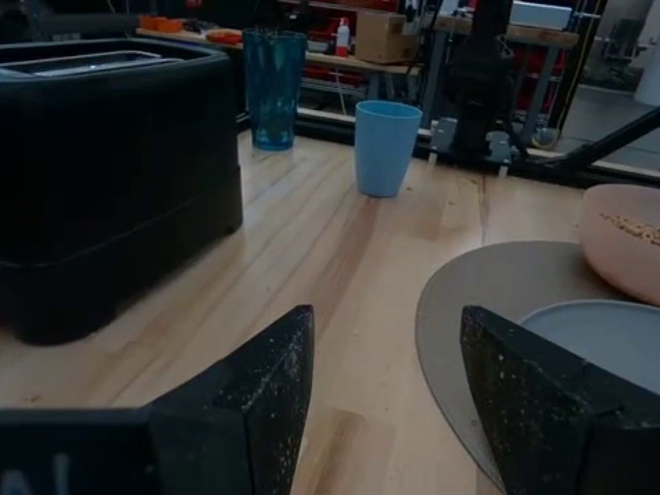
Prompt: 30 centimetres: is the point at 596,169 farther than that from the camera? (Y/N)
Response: Y

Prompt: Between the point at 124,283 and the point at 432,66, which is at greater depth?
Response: point at 432,66

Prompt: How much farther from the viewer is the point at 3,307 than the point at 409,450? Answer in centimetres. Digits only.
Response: 4.0

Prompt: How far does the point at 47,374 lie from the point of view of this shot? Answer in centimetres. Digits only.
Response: 27.0

